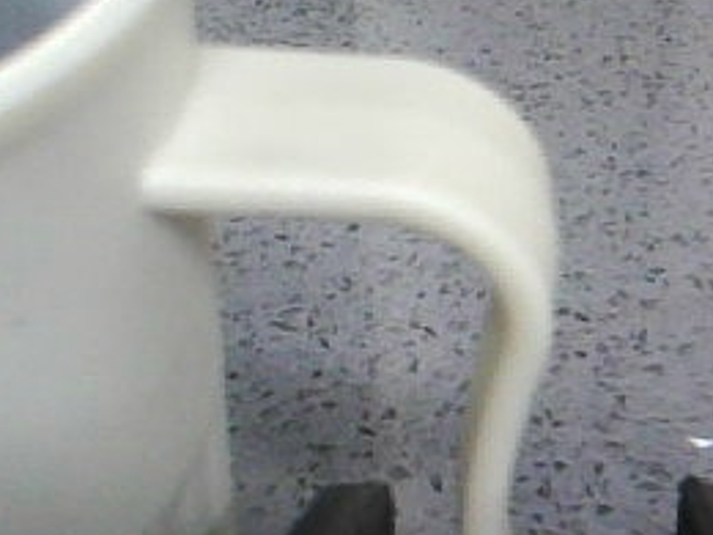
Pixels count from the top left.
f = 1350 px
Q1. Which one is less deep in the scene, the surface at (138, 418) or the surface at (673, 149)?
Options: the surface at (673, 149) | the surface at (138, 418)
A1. the surface at (138, 418)

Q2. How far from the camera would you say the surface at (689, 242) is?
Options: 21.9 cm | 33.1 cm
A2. 21.9 cm

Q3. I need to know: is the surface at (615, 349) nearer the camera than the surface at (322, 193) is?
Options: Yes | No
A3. No

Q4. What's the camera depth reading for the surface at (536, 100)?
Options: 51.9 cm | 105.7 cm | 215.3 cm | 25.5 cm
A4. 25.5 cm

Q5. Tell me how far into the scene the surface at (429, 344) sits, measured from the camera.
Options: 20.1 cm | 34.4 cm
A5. 20.1 cm

